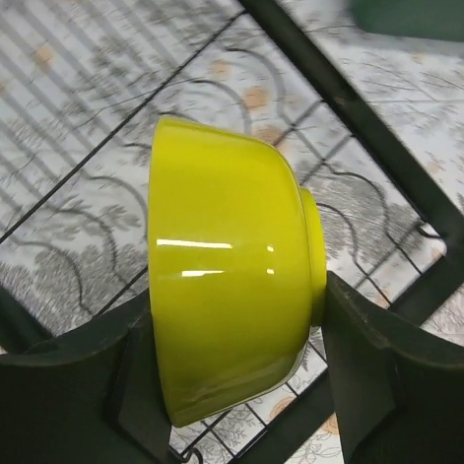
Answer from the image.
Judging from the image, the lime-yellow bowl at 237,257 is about 8.8 cm long.
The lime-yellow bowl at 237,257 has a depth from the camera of 10.7 cm.
